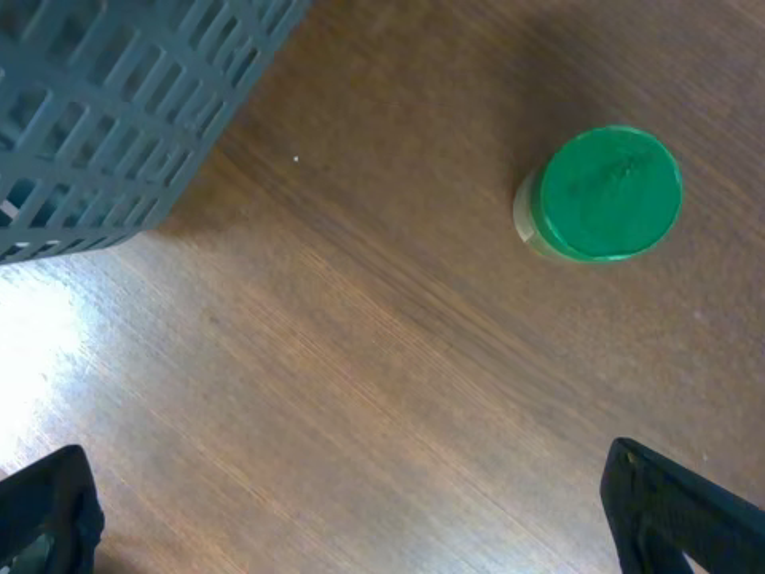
In which horizontal direction in the image should the gripper be moved to increase its clearance from the grey basket @ (40, 110)? right
From the camera's perspective, does the hand sit right or left of the green-lidded jar @ (596, 204)? left
Looking at the photo, should the gripper move up or down to decrease its distance from the grey basket @ (40, 110)? up
